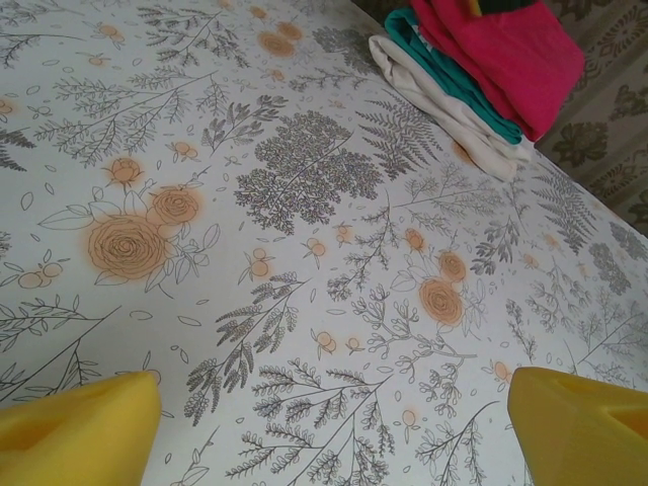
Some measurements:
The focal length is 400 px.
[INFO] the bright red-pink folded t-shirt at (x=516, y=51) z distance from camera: 15.3 in
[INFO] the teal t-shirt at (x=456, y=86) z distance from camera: 16.9 in
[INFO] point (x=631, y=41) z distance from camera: 18.1 in
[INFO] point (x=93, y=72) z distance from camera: 11.2 in
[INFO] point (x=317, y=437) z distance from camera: 8.2 in
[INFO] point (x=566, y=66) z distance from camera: 16.2 in
